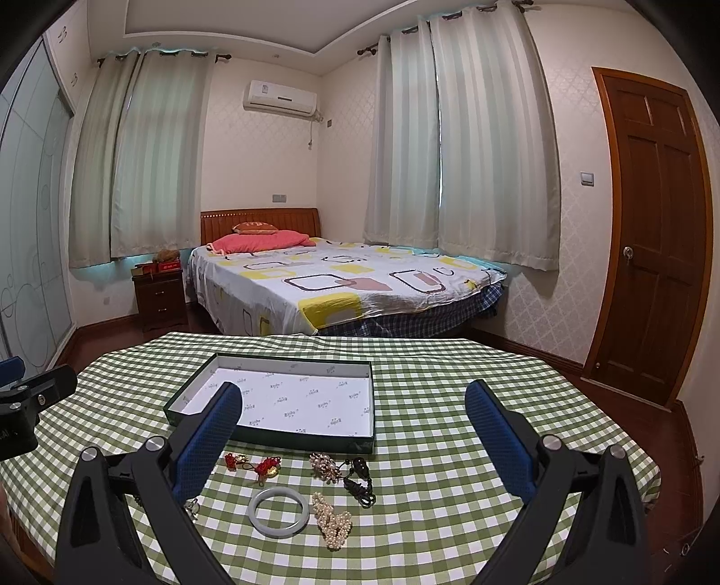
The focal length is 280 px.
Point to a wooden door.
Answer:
[653, 234]

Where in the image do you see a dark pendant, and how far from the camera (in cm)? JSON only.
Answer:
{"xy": [360, 482], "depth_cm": 29.3}

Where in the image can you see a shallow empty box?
[367, 407]

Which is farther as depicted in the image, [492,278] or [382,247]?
[382,247]

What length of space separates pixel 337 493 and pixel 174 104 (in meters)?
2.965

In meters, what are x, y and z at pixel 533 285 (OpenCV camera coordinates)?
(1.159, -0.149, 1.482)

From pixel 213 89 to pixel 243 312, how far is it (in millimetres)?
2548

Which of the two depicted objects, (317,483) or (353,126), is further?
(353,126)

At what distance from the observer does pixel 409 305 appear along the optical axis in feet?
3.446

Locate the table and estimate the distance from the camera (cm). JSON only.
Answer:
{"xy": [438, 420], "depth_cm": 40.6}

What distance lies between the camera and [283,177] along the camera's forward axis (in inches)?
108.46

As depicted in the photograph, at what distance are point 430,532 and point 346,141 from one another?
305.8 centimetres

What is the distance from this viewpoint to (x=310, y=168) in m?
2.919

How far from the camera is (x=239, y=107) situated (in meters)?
2.136

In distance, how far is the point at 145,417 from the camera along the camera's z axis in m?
0.355

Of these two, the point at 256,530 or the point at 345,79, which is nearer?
the point at 256,530

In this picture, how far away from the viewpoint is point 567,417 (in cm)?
36.2

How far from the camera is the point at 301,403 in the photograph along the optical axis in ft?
1.471

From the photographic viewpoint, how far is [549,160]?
1129 mm

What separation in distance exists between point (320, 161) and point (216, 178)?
1.240 meters

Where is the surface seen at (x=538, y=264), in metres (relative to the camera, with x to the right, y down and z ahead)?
(1.118, -0.266, 1.359)

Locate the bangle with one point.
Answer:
(278, 511)

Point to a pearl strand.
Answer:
(332, 519)
